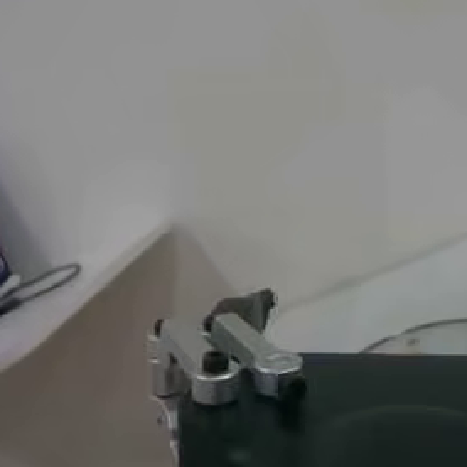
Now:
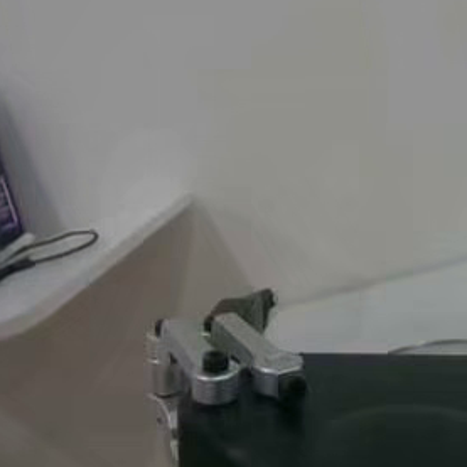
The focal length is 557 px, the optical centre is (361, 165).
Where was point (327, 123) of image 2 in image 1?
[294, 130]
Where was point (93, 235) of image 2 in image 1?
[76, 267]
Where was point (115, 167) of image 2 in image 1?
[94, 201]
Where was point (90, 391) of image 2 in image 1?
[99, 426]
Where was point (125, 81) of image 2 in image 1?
[93, 115]
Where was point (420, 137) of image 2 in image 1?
[386, 131]
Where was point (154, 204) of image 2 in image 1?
[136, 232]
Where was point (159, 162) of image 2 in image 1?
[136, 190]
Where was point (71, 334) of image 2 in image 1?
[73, 371]
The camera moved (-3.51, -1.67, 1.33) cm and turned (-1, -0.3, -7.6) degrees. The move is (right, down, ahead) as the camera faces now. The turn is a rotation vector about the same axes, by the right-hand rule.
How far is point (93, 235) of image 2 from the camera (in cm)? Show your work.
Same point in image 1: (76, 267)
Lens distortion: small
Corrected for the turn = (76, 267) rotated by (1, 0.3, 7.6) degrees = (70, 219)
Parallax in x = 70 - 93 = -23 px
Pixels from centre = 70 - 361 = -291 px
Depth = (focal length * move right - pixels from centre * move ahead) / parallax = (557 * (-3.51) - (-291) * 1.33) / (-23) = (-1955.07 - (-387.03)) / (-23) = -1568.04 / (-23) = 68.2 cm
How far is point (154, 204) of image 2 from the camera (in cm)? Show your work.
Same point in image 1: (136, 232)
Lens distortion: small
Corrected for the turn = (136, 232) rotated by (1, 0.3, 7.6) degrees = (133, 192)
Parallax in x = 133 - 154 = -21 px
Pixels from centre = 133 - 361 = -228 px
Depth = (focal length * move right - pixels from centre * move ahead) / parallax = (557 * (-3.51) - (-228) * 1.33) / (-21) = (-1955.07 - (-303.24)) / (-21) = -1651.83 / (-21) = 78.7 cm
